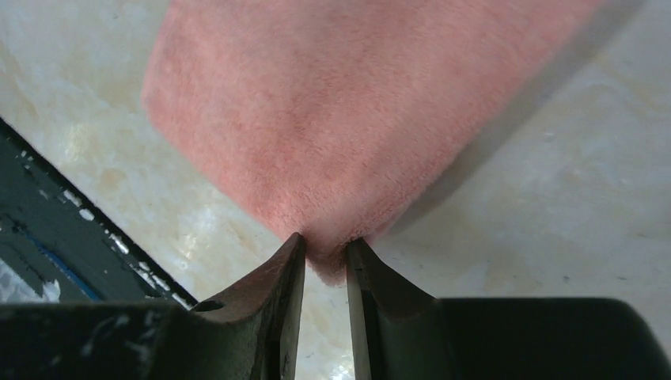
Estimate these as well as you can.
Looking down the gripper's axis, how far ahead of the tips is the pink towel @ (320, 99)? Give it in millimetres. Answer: approx. 38mm
